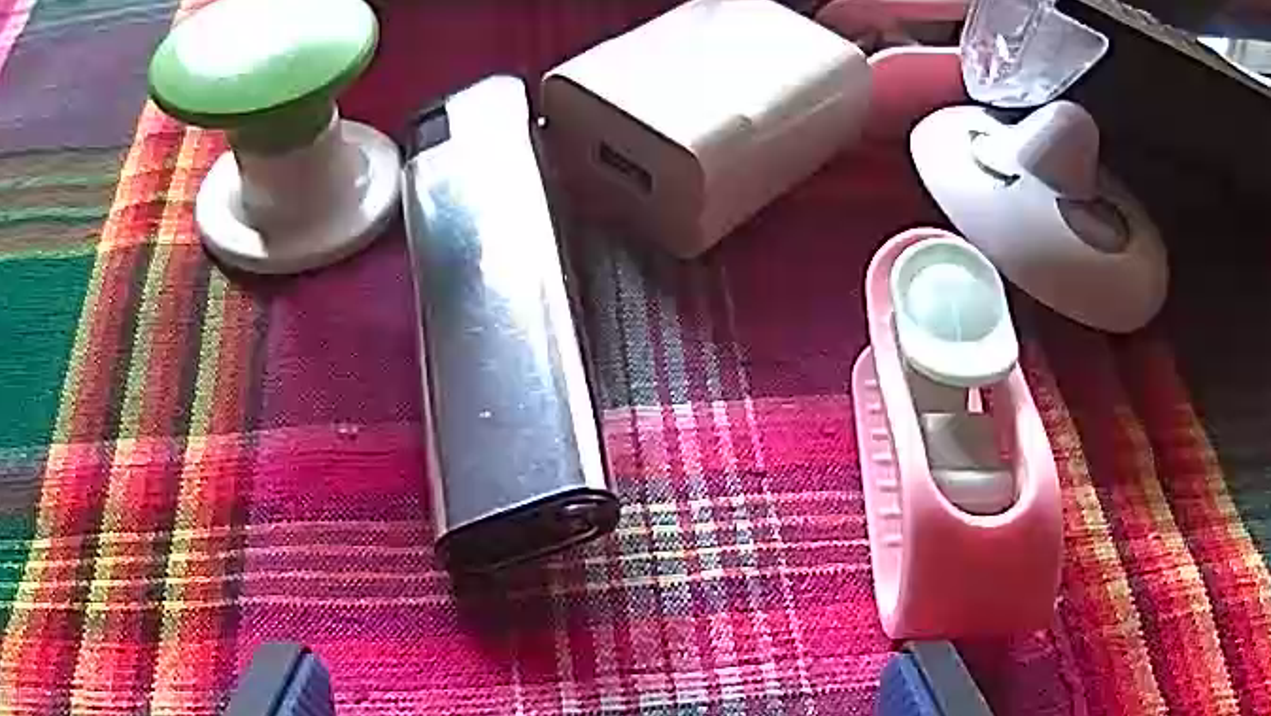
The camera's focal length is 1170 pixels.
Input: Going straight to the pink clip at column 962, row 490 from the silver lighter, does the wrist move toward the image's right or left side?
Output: Right
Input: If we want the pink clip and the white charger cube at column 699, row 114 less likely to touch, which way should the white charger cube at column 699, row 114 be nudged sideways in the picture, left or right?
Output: Left
